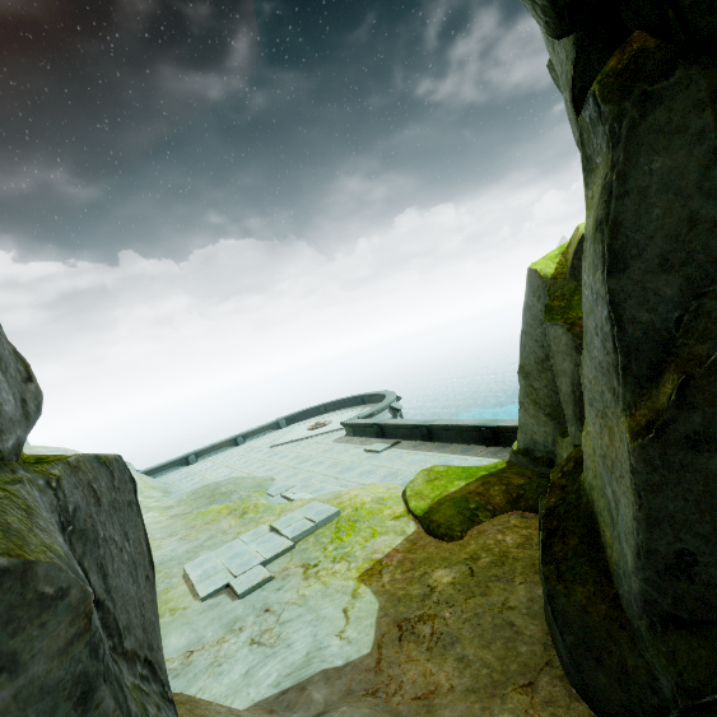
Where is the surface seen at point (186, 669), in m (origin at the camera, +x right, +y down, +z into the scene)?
(-3.10, 5.64, 7.49)

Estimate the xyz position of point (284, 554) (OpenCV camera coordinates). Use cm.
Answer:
(-188, 505, 1052)

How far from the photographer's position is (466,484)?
1050cm

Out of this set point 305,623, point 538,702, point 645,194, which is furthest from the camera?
point 305,623

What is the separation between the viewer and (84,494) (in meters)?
1.98

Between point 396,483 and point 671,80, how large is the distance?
43.2 ft

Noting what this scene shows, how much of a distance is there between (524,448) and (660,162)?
8.88 m

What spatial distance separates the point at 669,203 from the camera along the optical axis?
141 inches

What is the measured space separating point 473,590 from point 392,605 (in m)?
1.45

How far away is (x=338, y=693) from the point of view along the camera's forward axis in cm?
566

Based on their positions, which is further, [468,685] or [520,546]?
[520,546]

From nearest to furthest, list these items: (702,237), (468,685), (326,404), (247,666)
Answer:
(702,237), (468,685), (247,666), (326,404)

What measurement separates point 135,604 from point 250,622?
721 cm

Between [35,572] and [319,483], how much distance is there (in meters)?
16.8

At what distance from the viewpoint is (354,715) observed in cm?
486

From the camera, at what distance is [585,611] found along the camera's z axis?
4.53m

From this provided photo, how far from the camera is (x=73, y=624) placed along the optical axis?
94 centimetres

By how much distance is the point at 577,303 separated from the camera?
861 cm

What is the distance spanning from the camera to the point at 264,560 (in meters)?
10.2

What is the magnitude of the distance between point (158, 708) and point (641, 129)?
5450 mm

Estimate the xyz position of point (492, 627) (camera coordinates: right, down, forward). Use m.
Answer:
(2.02, 4.05, 6.06)

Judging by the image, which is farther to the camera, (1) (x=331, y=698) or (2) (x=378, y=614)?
(2) (x=378, y=614)
